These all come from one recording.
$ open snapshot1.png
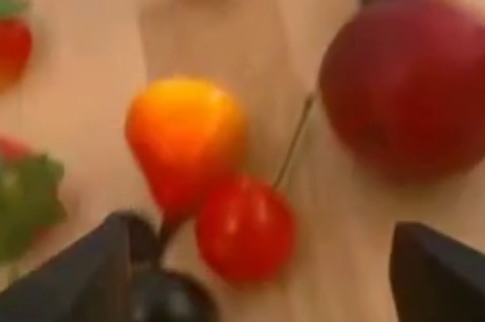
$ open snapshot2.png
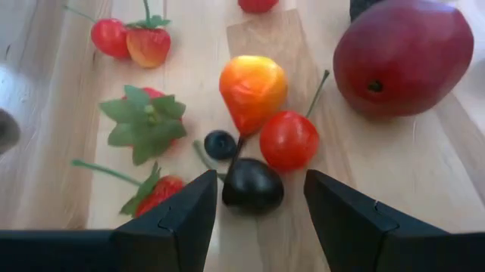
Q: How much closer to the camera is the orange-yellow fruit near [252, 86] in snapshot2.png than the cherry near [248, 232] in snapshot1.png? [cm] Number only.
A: 5.4
